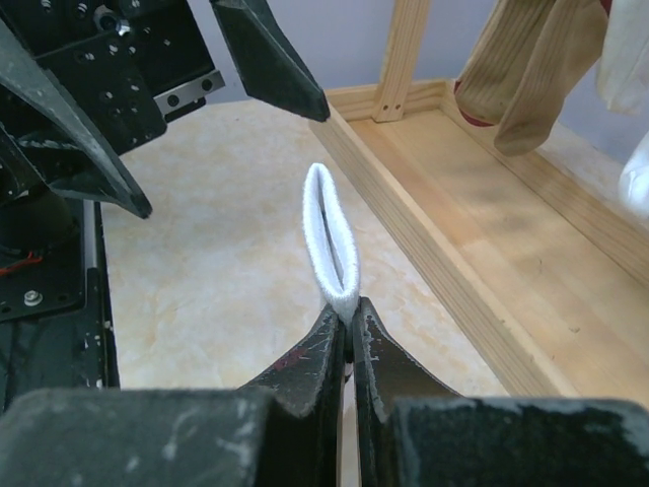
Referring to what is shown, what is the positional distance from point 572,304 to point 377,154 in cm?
31.0

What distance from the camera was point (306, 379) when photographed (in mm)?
81

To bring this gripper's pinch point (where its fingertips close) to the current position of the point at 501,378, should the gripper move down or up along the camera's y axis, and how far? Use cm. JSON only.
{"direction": "down", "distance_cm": 9.4}

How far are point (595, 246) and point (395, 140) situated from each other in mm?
298

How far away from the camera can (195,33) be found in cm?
22.9

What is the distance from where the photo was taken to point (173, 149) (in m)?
0.58

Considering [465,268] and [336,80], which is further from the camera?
[336,80]

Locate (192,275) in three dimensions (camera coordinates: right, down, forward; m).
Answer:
(-0.127, 0.031, 0.436)

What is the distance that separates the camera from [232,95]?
73.3cm

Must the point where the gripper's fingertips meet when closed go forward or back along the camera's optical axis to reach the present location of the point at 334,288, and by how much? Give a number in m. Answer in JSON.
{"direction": "back", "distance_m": 0.023}

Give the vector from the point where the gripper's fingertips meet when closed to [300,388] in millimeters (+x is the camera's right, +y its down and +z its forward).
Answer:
(-13, 3, -73)

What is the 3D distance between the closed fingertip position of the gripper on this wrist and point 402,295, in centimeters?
29.0

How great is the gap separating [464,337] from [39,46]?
0.36 m

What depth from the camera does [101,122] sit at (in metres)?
0.21

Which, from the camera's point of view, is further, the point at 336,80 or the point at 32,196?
the point at 336,80

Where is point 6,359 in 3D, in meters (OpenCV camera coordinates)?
(-0.245, 0.090, 0.358)

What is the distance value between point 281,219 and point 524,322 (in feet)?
0.91

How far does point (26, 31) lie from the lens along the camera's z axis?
0.19 m

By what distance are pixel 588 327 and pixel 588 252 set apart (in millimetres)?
116

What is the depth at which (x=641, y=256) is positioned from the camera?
0.44m

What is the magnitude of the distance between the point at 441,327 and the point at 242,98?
0.53 metres

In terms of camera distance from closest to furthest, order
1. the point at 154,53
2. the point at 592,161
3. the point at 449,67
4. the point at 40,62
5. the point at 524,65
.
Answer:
the point at 40,62 → the point at 154,53 → the point at 524,65 → the point at 592,161 → the point at 449,67

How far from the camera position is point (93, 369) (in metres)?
0.36

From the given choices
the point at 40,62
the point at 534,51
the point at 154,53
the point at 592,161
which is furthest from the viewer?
the point at 592,161

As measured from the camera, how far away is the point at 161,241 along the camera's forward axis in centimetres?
46.5

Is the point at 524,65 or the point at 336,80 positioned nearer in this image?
the point at 524,65

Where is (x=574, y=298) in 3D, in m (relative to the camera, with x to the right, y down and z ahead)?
(0.257, 0.057, 0.428)
